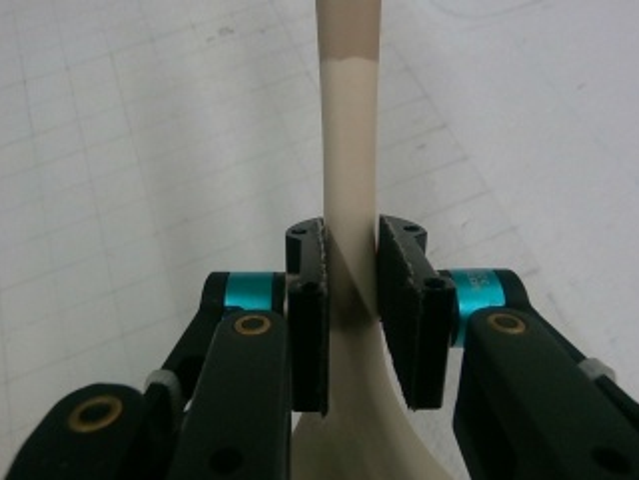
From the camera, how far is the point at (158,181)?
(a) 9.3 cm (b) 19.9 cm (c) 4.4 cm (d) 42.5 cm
b
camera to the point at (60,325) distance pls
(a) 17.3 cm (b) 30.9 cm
a
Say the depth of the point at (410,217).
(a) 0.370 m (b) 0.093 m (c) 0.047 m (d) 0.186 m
d
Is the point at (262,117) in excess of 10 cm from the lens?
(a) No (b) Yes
b
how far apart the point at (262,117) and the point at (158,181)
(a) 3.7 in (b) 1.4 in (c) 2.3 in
c
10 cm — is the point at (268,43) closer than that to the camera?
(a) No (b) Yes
a
